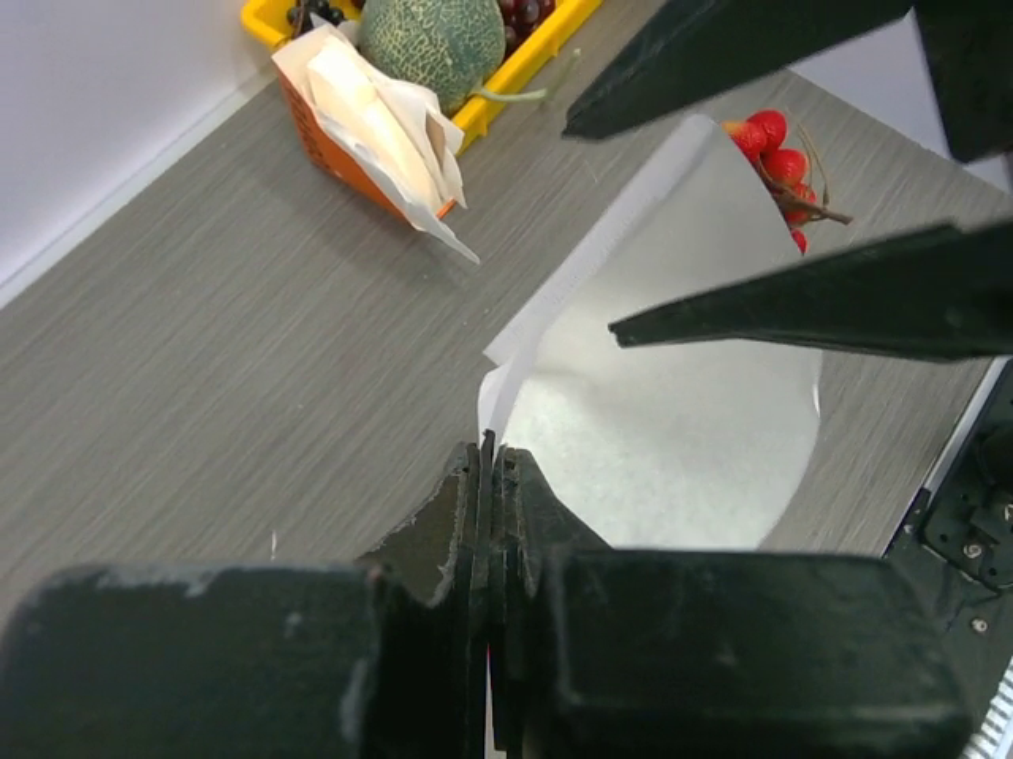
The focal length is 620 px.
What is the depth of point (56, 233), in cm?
56.0
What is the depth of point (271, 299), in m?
0.540
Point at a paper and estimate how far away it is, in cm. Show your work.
Pixel: (409, 101)
Endpoints: (364, 169), (436, 101)
Span in pixels = √((436 - 364)² + (169 - 101)²) = 99 px
Actual span ≈ 7.5 cm
Depth = focal length · actual span / span in pixels = 620 · 7.5 / 99 = 47.0 cm
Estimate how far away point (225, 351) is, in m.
0.522
